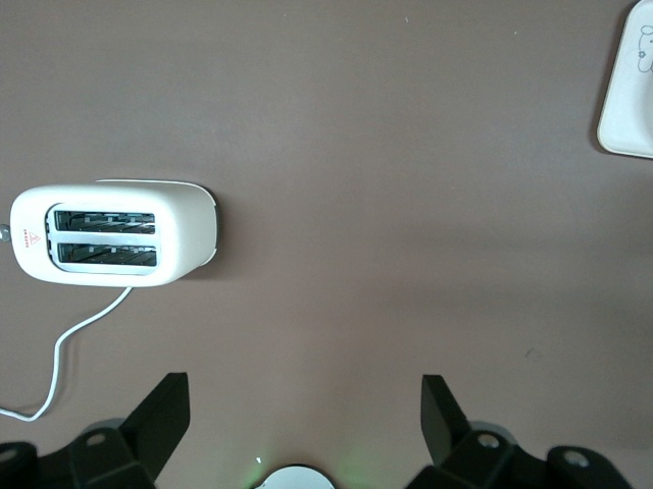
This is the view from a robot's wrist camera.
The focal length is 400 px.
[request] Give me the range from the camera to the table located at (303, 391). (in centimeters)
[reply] I'd say 69.6 centimeters.
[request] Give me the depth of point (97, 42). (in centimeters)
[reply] 60.1 centimeters.
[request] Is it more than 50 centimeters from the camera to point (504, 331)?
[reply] Yes.
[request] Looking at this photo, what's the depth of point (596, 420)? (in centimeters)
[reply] Around 69.2 centimeters.
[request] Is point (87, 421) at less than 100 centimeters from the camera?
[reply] Yes.
